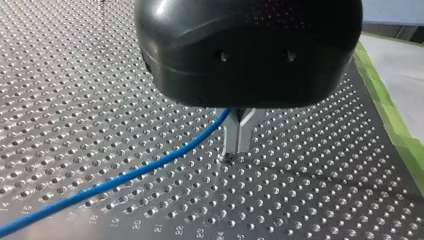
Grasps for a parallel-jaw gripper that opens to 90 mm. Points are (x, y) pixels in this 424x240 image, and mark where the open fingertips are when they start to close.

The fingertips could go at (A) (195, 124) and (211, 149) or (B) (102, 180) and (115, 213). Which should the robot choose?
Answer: B

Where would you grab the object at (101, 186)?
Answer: [[130, 168], [144, 197]]

